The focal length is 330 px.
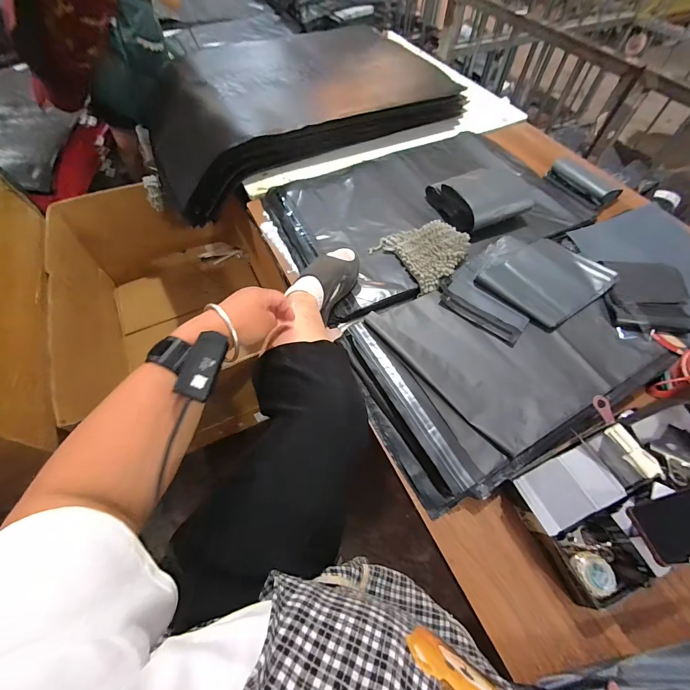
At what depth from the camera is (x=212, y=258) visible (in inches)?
68.17

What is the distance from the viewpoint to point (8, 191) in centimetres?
104.7

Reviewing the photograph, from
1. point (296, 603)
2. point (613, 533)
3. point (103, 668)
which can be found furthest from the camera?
point (613, 533)

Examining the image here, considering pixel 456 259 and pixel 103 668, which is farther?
pixel 456 259

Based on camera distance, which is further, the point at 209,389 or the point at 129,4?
the point at 129,4

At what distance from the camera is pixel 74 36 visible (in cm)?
127.3

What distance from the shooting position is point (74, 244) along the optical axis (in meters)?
1.303

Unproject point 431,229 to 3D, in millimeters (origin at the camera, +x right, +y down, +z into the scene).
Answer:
(248, -331, 940)

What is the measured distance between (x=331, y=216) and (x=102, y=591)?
38.93 inches

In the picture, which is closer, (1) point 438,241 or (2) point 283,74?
(1) point 438,241

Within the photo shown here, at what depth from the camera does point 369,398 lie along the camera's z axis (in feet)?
2.387

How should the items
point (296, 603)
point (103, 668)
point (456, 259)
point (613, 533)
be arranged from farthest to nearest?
point (456, 259), point (613, 533), point (296, 603), point (103, 668)

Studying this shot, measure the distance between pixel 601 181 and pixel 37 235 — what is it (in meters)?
1.947

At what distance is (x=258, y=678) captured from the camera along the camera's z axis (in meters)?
0.155

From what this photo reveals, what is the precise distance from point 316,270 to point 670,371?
2.775 feet

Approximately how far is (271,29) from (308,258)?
1.987 m

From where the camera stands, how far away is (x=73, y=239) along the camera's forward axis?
52.03 inches

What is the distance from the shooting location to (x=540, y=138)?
1307 mm

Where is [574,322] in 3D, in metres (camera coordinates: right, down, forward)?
(0.564, -0.054, 0.808)

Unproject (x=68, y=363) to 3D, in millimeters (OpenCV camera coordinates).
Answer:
(-800, 52, 951)

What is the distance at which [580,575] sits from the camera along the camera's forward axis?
518 millimetres

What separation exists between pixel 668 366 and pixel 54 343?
5.145 ft

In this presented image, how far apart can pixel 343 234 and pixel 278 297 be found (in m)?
0.561
